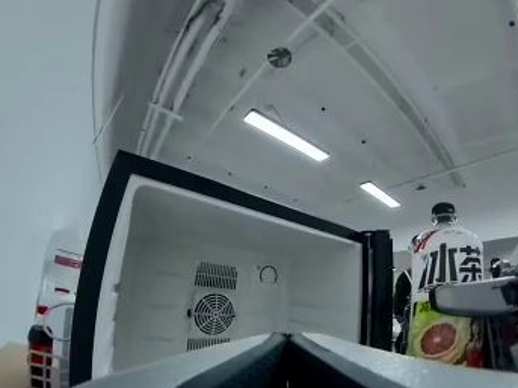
the round vent at (213, 314) width, estimated: 8.1 centimeters
the round vent at (213, 314) depth estimate: 42.8 centimeters
